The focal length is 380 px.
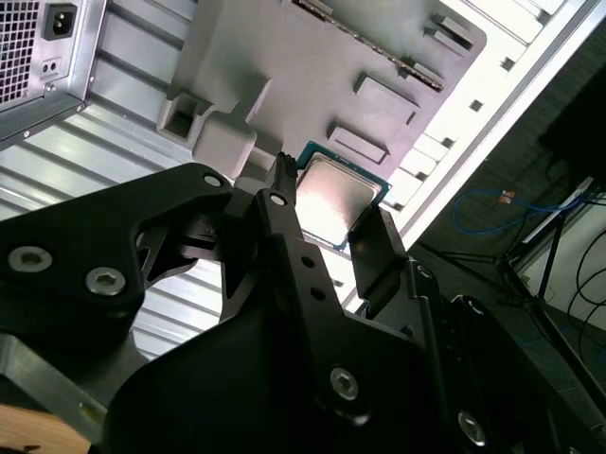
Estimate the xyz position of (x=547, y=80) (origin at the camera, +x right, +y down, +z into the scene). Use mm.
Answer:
(214, -125, 323)

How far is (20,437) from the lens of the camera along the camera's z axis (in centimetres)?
86.0

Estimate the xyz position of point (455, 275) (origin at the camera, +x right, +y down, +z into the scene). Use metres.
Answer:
(0.606, 0.204, 1.472)

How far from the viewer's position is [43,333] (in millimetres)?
62

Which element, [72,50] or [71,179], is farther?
[71,179]

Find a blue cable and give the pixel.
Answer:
[492,202]

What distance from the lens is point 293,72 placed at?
318 mm

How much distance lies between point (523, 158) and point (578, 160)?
159mm

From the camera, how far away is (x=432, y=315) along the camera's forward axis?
97mm

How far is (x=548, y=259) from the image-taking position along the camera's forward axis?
1138 mm

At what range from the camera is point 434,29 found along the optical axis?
0.28 meters

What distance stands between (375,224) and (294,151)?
0.22 m

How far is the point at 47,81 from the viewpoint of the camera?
0.960 ft

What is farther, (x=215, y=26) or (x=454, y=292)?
(x=454, y=292)

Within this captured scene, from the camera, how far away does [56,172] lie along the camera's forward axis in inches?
14.95

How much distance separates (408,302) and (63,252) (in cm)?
8.6

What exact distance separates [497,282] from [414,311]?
1.55m

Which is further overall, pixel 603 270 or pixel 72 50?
pixel 603 270
